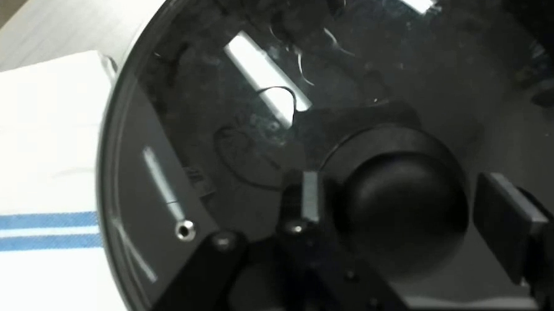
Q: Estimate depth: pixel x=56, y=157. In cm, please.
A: 31.7 cm
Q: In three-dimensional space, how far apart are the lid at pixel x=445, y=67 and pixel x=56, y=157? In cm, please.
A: 25.5 cm
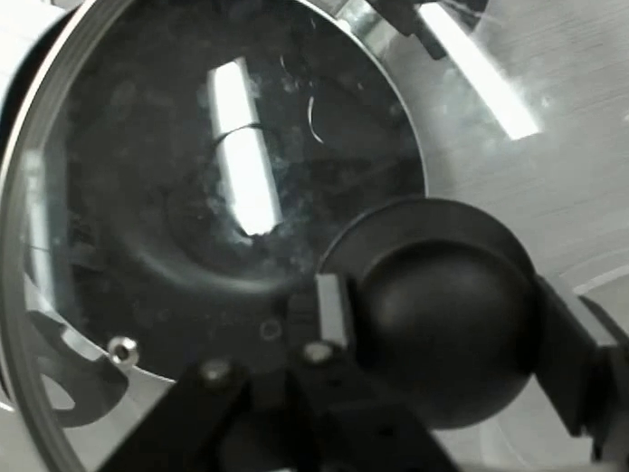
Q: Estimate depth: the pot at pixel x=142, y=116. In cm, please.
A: 20.5 cm
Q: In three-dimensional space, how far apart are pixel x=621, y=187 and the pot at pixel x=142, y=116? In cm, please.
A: 36.6 cm
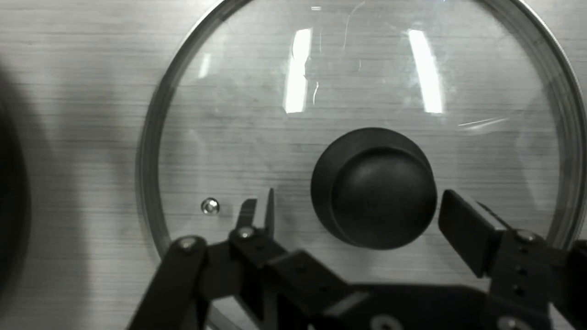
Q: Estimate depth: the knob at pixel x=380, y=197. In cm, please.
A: 15.2 cm
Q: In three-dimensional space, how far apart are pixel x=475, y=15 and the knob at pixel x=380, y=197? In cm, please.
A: 12.4 cm
